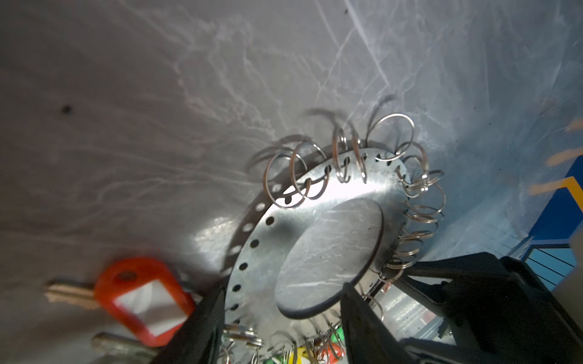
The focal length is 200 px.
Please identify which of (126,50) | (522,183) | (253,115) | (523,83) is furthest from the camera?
(522,183)

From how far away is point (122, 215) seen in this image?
0.066m

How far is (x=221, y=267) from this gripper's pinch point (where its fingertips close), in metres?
0.031

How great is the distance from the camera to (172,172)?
0.068 meters

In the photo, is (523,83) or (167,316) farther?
(523,83)

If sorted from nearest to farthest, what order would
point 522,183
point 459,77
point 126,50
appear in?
point 126,50, point 459,77, point 522,183

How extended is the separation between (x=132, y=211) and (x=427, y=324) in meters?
0.490

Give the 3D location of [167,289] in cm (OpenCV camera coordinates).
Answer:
(-4.5, 4.1, 8.0)

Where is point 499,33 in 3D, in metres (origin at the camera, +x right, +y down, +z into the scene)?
(0.130, -0.082, 0.124)

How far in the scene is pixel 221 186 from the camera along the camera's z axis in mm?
78

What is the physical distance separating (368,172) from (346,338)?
0.246 ft

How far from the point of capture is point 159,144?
63 mm

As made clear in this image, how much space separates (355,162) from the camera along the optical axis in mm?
106

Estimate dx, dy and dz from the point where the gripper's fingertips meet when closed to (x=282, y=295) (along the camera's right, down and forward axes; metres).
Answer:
(0.000, 0.015, 0.028)

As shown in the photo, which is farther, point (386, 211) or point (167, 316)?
point (386, 211)

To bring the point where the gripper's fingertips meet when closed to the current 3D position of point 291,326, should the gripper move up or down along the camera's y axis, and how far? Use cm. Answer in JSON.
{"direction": "down", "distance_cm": 4.1}

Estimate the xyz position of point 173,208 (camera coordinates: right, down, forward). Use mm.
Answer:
(-39, 10, 73)

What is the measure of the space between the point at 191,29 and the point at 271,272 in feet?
0.332

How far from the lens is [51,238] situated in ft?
0.196

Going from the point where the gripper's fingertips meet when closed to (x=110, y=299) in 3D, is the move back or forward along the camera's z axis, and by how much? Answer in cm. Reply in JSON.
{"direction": "back", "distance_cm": 2.4}

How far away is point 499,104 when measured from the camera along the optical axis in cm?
16.0

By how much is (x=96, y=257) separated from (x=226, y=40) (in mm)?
77

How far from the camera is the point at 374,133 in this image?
10.6cm

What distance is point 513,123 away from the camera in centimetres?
18.8

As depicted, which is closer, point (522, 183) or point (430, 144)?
point (430, 144)

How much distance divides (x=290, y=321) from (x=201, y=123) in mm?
126

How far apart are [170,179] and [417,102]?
0.126 metres
